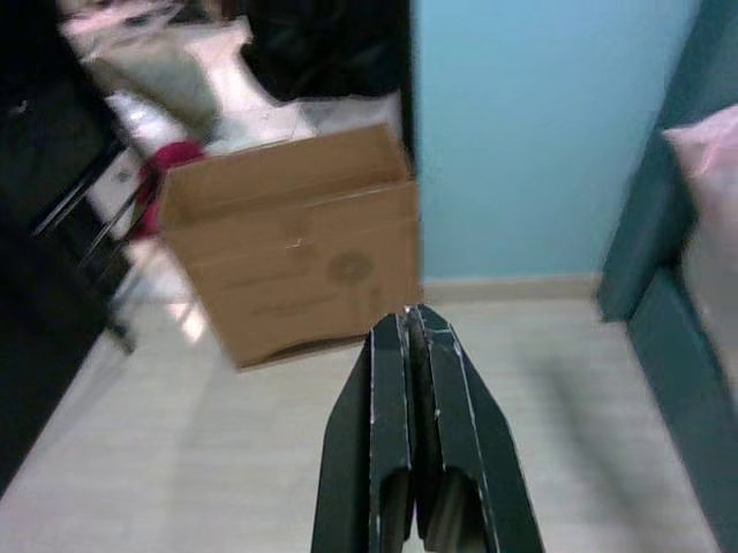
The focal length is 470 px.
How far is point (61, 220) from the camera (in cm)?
96.9
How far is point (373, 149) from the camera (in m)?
0.894
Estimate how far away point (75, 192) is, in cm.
97.7
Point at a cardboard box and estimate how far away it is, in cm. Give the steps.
Pixel: (293, 236)
Edge pixels: (188, 273), (417, 210)
Span in the image = √((417 − 188)² + (273 − 210)²) = 238 px
Physical span ≈ 40.2 cm
Distance from the camera = focal length × physical span ÷ span in the image = 470 × 40.2 ÷ 238 = 79.4 cm
